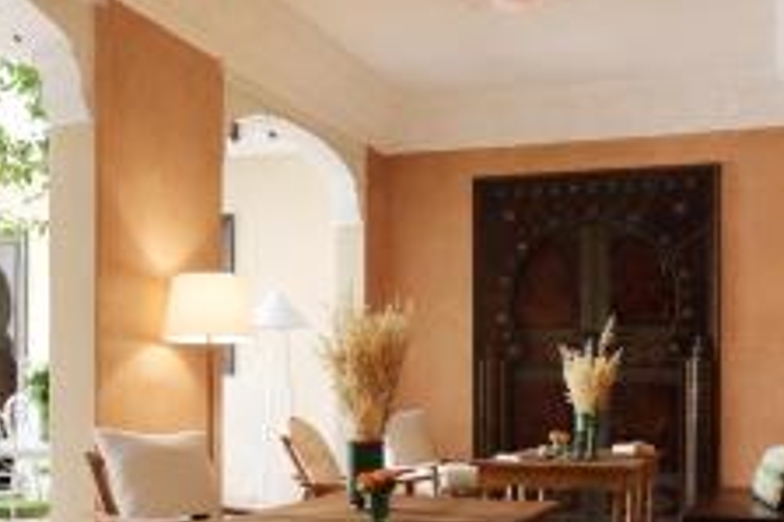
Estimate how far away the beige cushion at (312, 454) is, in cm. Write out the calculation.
Edge pixels: (294, 416), (330, 483)
True size ≈ 37.7 cm
Apparent size = √((330 − 294)² + (483 − 416)²) = 76 px
Focal length ≈ 1260 px
Depth = focal length × true size ÷ apparent size = 1260 × 37.7 ÷ 76 = 625.0 cm
